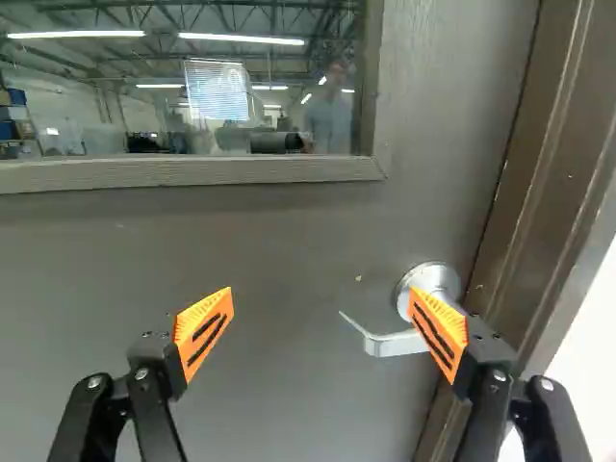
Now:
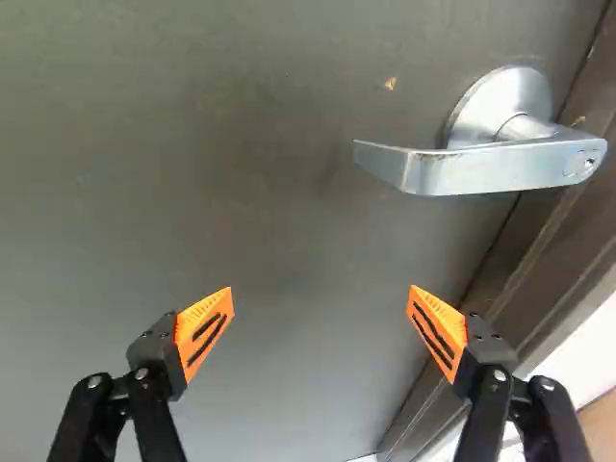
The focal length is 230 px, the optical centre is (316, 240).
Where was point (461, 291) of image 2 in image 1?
[429, 392]
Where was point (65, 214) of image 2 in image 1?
hidden
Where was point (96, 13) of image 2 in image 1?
[190, 270]
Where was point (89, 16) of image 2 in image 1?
[185, 271]
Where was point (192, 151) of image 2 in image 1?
[231, 324]
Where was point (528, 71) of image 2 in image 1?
[437, 267]
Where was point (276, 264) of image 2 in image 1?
[279, 383]
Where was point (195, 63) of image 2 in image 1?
[240, 285]
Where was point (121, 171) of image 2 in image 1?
hidden
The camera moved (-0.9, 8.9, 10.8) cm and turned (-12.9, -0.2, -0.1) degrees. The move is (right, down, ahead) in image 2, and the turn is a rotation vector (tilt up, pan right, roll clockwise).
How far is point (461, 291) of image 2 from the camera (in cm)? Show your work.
Same point in image 1: (429, 392)
Lens distortion: small
Without the rotation = (429, 392) rotated by (12.9, 0.2, 0.1) degrees = (417, 327)
Disparity in x = 417 − 461 = -44 px
Pixels from centre = 417 − 316 = 101 px
Depth = (focal length × move right − pixels from centre × move ahead) ÷ disparity = (230 × (-0.9) − 101 × 10.8) ÷ (-44) = (-207 − 1090.8) ÷ (-44) = -1297.8 ÷ (-44) = 29.5 cm
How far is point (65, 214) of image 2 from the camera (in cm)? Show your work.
Same point in image 1: hidden, so can't triangulate
Depth by eye ≈ 15.4 cm
